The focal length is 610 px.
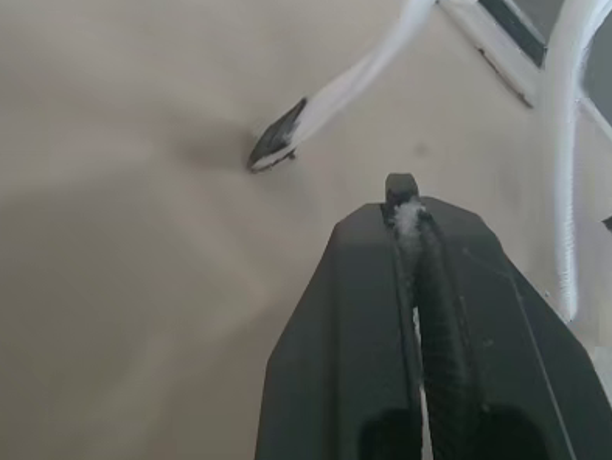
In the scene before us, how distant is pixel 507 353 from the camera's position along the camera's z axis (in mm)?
63

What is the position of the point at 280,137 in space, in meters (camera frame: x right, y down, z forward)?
(-0.006, -0.024, 0.160)

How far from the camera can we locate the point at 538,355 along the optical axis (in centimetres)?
6.3

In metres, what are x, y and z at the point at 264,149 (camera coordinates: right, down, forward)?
(-0.011, -0.021, 0.162)

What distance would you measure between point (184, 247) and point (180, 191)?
0.015 m

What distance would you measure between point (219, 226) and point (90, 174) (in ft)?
0.103

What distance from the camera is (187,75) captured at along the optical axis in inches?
6.46

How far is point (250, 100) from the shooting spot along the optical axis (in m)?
0.179

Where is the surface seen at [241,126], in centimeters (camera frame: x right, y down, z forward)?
(-1.8, -2.9, 16.9)

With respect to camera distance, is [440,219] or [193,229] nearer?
[440,219]

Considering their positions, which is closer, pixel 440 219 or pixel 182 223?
pixel 440 219

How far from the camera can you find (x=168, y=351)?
0.115m

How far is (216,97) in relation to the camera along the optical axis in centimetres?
16.8

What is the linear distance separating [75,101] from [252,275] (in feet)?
0.176

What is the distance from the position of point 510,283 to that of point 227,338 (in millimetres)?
71

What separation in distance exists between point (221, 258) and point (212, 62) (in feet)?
0.220

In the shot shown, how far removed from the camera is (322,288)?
73 millimetres

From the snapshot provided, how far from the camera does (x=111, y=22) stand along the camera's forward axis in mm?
154

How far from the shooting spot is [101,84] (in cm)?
13.9

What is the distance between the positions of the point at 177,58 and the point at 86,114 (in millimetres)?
42
